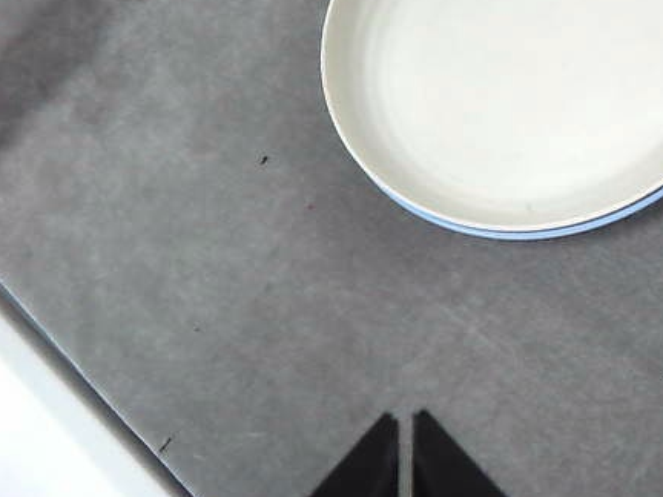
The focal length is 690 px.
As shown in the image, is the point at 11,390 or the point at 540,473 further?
the point at 11,390

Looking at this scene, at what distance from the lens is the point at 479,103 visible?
1.117ft

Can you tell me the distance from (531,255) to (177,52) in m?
0.25

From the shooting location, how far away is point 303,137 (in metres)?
0.38

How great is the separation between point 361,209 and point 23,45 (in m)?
0.28

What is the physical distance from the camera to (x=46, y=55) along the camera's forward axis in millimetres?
480

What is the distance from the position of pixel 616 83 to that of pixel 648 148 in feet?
0.12

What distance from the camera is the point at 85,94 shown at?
17.92 inches

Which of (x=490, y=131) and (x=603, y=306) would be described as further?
(x=490, y=131)

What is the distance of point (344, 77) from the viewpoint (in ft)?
1.18

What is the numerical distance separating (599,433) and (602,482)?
0.02 meters

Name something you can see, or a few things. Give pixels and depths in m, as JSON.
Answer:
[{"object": "blue plate", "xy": [576, 230], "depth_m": 0.291}, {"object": "white plate", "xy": [544, 55], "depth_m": 0.336}]

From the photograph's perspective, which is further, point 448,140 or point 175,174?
point 175,174

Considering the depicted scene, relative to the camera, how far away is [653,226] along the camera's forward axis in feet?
0.97

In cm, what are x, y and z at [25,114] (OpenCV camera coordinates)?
(-19.4, -8.5, 46.9)

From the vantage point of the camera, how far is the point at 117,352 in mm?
383

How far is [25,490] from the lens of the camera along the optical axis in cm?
37.4

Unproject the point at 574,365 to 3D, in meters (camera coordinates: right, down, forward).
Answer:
(0.105, 0.051, 0.289)
